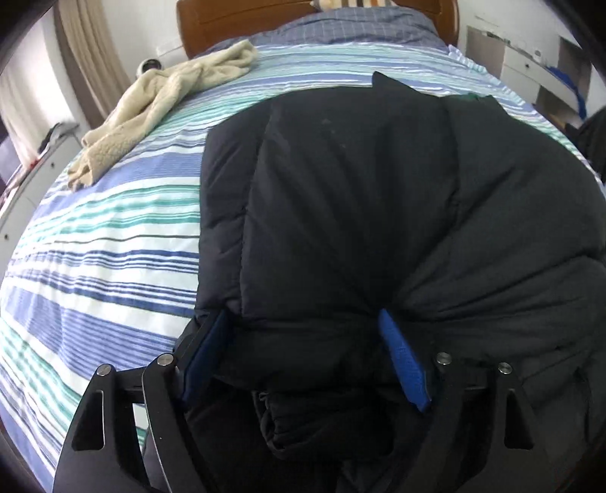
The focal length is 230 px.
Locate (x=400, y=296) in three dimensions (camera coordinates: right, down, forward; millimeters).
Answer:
(50, 23, 110)

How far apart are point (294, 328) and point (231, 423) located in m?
0.06

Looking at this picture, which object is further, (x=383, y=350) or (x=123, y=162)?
(x=123, y=162)

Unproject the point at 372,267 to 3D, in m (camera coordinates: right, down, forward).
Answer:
(0.035, 0.008, 0.112)

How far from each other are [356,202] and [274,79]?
1.497ft

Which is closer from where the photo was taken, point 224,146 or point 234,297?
point 234,297

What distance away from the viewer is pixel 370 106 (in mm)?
121

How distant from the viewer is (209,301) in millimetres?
107

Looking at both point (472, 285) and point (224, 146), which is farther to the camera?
point (224, 146)

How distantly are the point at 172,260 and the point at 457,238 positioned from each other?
0.599ft

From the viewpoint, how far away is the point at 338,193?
11.4 centimetres

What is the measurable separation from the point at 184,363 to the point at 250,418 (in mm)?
52

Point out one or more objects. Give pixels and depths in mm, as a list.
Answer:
- striped bed [113,235]: 176 mm

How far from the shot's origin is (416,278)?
0.11 meters

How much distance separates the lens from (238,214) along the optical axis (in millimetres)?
120

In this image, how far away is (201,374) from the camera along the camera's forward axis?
0.235 feet

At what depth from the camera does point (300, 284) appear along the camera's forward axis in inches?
4.17

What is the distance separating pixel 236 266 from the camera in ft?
0.36
